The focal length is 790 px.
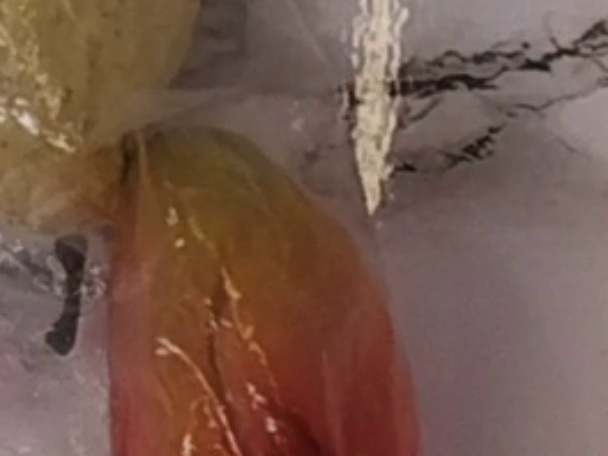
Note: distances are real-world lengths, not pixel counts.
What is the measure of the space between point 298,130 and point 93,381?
0.219ft

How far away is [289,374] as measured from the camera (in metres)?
0.105

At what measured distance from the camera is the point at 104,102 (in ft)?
0.387

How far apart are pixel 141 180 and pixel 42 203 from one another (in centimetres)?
1.6

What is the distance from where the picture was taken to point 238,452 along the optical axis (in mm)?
102

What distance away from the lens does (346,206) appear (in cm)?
15.5

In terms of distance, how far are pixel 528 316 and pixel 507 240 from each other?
1.5 centimetres

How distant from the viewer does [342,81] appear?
6.18 inches

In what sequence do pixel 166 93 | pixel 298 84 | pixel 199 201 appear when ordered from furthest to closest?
pixel 298 84 > pixel 166 93 > pixel 199 201

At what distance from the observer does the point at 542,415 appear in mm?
149

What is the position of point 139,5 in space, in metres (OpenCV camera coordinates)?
(-0.027, -0.036, 0.123)

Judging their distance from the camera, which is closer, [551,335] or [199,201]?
[199,201]

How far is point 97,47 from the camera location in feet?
0.374

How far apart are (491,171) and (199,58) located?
2.51 inches

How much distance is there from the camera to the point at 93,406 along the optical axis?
6.25 inches

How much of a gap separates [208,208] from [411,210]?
0.055 metres

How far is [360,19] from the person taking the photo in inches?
6.19

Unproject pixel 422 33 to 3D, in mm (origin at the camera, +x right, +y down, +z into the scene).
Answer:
(24, -39, 156)

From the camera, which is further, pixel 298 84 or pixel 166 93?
pixel 298 84

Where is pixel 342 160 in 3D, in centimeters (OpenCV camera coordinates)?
(0.7, -1.3, 15.6)

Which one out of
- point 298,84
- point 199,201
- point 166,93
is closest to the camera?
point 199,201
